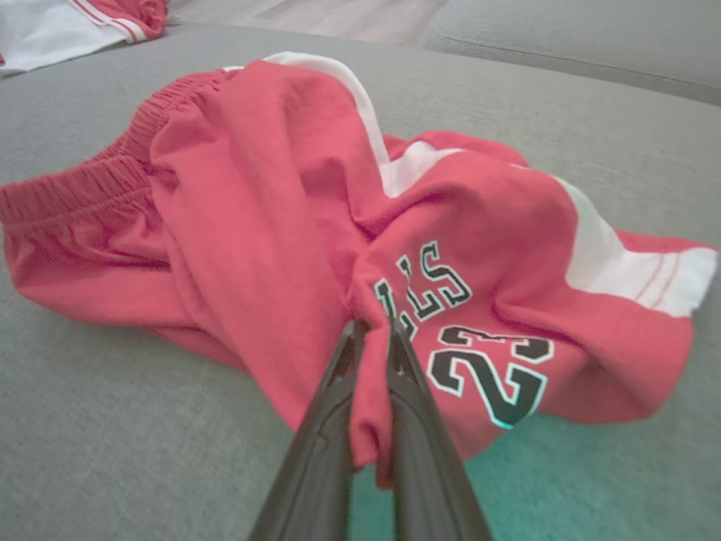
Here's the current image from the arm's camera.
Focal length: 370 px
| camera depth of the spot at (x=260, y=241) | 11.7 cm |
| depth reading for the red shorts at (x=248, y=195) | 12.8 cm |
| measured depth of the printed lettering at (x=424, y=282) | 11.8 cm |
